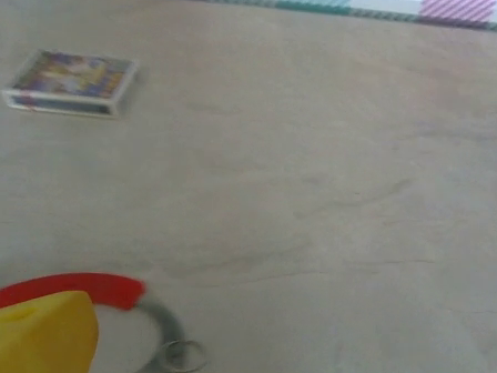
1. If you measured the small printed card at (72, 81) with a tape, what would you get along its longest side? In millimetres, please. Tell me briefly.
I'd say 89 mm.
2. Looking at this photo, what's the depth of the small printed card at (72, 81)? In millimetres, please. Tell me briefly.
Around 353 mm.
